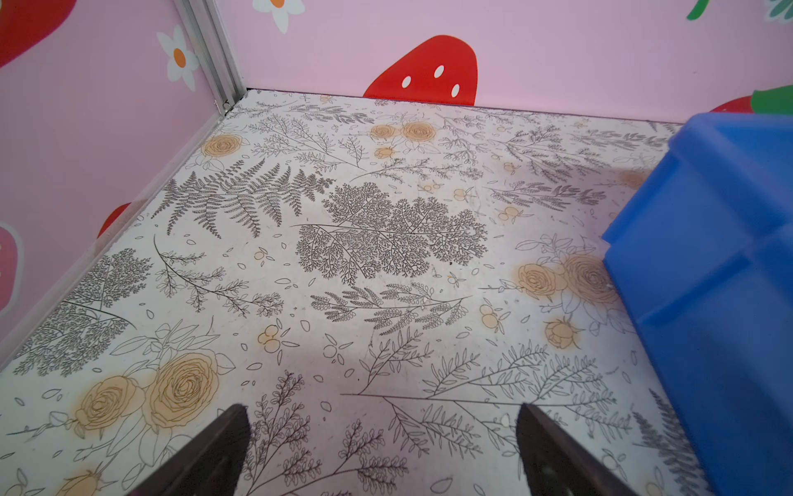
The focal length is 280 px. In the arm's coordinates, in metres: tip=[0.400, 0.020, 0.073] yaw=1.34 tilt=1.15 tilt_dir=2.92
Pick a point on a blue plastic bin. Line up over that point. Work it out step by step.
Blue plastic bin: pixel (700, 236)
Where the gripper would land: (385, 450)
Gap right in the picture ≈ 0.156 m
Gap up in the picture ≈ 0.073 m
Picture right, in the arm's axes = (cos(yaw), sin(yaw)) = (cos(1.34), sin(1.34)) = (0.229, 0.973)
Picture up, in the arm's axes = (-sin(yaw), cos(yaw)) = (-0.973, 0.229)
Move = gap right × picture right + gap up × picture up = 0.156 × (0.229, 0.973) + 0.073 × (-0.973, 0.229) = (-0.035, 0.169) m
Target = tip + move = (0.400, 0.020) + (-0.035, 0.169) = (0.365, 0.189) m
Length of the move = √((-0.035)² + 0.169²) = 0.173 m
Lined up before moving (within 0.02 m)? 0.173 ≥ 0.02, so no
